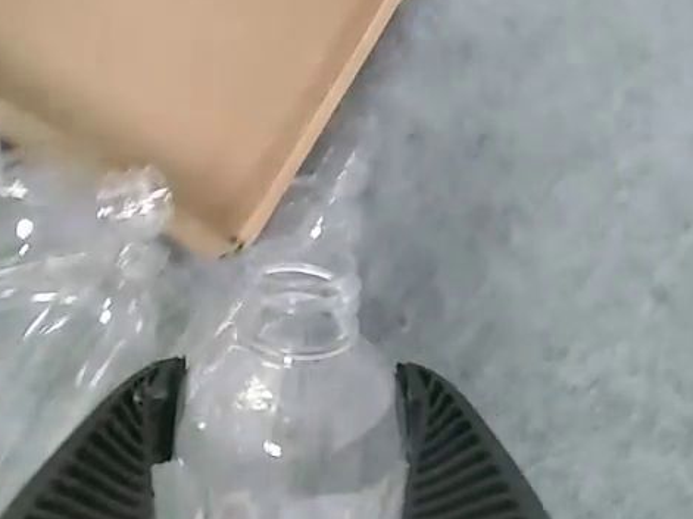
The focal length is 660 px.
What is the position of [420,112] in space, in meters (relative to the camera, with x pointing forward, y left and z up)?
(0.289, -0.032, 0.063)

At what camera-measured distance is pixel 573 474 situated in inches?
11.58

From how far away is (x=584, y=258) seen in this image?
0.310 metres

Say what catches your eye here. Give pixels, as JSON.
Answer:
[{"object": "uncapped bottle", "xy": [286, 437]}]

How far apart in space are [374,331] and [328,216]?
0.164 feet

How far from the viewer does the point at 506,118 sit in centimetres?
30.3

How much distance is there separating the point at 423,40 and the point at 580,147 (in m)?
0.090

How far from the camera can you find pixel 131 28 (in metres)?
0.251

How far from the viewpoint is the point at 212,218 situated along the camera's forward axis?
0.252 metres

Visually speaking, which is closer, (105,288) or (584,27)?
(105,288)

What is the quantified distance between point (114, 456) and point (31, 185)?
0.157 meters

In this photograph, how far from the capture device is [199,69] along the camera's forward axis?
0.844 ft

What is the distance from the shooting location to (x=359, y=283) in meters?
0.268

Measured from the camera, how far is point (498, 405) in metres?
0.284

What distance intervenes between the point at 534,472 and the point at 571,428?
0.027 metres

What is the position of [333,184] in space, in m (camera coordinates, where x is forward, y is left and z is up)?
(0.270, 0.005, 0.030)

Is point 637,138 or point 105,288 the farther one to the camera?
point 637,138
